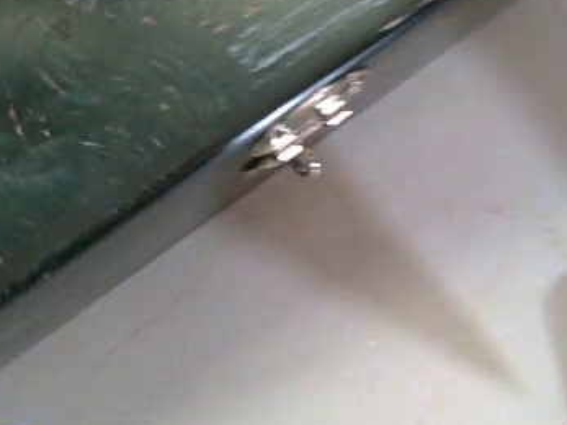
the point at 138,116 observed depth: 3.5 inches
estimated depth of the point at 64,183: 3.3 inches
the point at 373,309 or the point at 56,36 farther away: the point at 373,309
the point at 113,76 distance to camera: 3.5 inches
the point at 420,134 depth value: 7.3 inches
